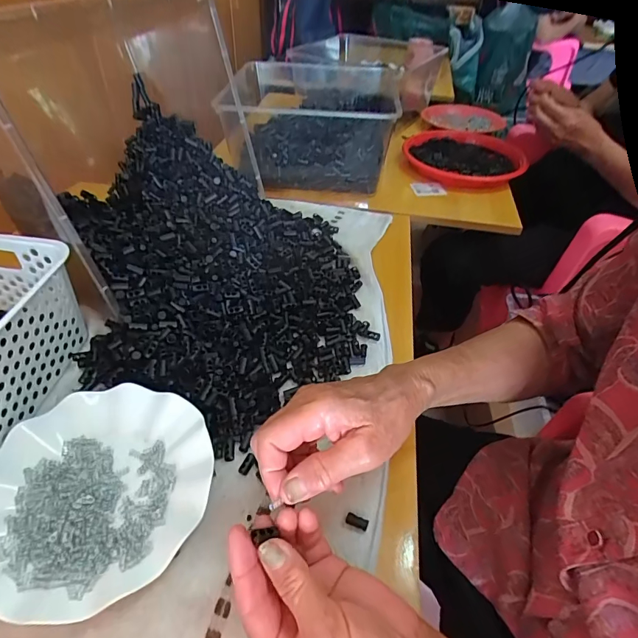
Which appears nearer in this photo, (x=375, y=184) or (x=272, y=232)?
(x=272, y=232)

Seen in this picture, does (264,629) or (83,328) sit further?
(83,328)

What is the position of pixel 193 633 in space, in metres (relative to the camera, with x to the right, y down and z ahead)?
(-0.087, 0.218, 0.289)

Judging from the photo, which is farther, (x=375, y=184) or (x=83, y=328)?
(x=375, y=184)

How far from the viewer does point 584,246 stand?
716mm

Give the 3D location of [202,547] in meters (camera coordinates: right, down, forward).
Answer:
(-0.091, 0.178, 0.326)

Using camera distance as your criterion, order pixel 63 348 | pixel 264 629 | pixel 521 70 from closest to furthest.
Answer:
pixel 264 629 → pixel 63 348 → pixel 521 70

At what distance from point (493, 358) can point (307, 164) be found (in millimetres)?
488

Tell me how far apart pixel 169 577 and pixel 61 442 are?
156mm

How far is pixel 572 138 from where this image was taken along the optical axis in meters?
0.747

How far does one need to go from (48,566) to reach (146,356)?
184 millimetres

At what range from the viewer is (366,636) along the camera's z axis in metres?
0.234

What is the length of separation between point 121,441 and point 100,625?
5.45 inches

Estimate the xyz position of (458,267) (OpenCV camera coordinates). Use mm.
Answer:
(277, -103, 829)

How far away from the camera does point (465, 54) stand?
1.520 m

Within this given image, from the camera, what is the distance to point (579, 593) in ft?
0.939

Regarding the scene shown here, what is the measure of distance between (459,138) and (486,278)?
319 millimetres

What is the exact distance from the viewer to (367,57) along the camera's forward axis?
4.679ft

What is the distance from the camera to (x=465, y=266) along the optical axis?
2.722 feet

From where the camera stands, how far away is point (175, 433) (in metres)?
0.379

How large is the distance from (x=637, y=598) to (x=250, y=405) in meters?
0.319

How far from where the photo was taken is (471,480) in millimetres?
431

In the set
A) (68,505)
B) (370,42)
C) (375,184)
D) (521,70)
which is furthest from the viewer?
(521,70)
